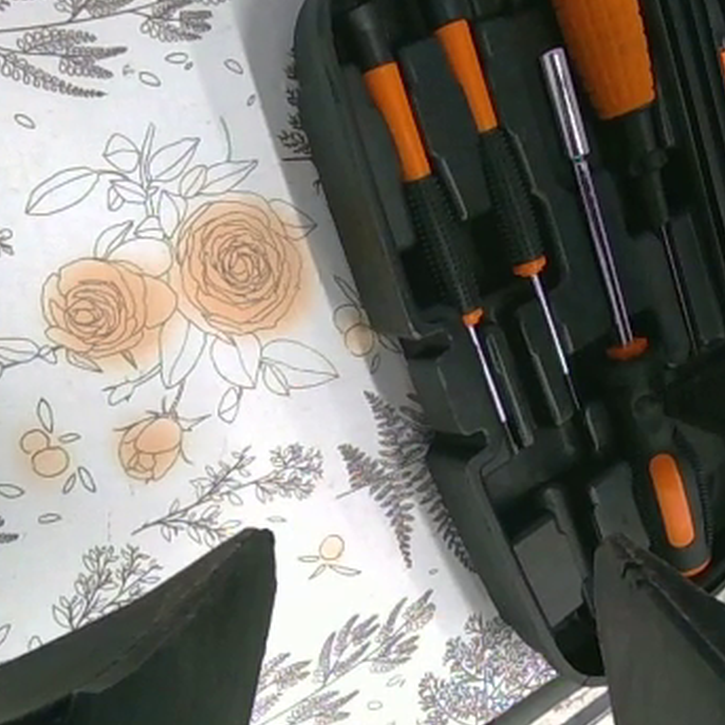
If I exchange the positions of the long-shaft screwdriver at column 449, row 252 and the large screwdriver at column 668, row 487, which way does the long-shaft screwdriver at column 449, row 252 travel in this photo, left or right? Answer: right
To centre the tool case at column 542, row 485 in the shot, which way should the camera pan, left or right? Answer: right
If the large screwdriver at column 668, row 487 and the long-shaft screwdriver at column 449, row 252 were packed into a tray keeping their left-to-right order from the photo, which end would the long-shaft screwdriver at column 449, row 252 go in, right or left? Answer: left
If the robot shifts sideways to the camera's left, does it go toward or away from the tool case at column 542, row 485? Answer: away from
